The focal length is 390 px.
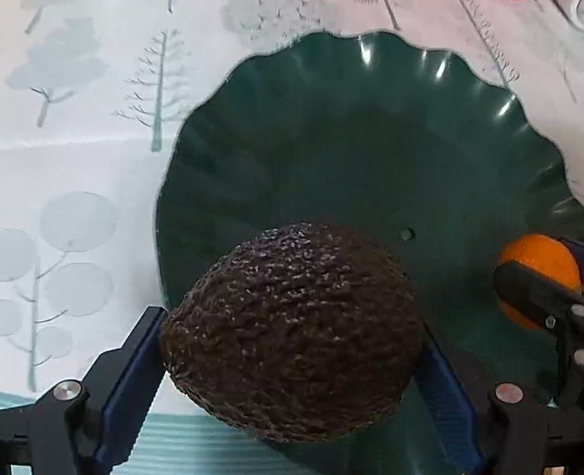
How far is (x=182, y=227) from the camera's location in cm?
16.1

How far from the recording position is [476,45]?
26.2 cm

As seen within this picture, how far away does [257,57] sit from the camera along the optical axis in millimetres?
189

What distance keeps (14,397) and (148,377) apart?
0.386ft

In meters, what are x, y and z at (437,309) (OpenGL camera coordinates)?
(0.072, -0.036, -0.182)

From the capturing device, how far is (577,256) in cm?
15.6

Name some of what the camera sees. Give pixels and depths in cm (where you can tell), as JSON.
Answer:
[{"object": "dark green scalloped plate", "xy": [349, 137], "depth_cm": 20.4}, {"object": "mandarin", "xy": [540, 268]}]

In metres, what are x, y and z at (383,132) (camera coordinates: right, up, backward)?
(0.052, 0.059, -0.209)

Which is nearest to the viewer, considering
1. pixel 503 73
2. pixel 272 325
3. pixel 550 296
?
pixel 272 325

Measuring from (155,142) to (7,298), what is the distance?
0.116 m

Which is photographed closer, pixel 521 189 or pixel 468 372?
pixel 468 372

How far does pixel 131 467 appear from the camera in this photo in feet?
0.476

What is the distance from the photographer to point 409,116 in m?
0.215

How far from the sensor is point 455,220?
19.8 cm

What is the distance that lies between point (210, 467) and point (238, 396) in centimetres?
10.0

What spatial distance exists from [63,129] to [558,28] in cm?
46.8

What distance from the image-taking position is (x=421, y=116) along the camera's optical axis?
0.216m

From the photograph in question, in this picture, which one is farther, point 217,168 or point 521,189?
point 521,189
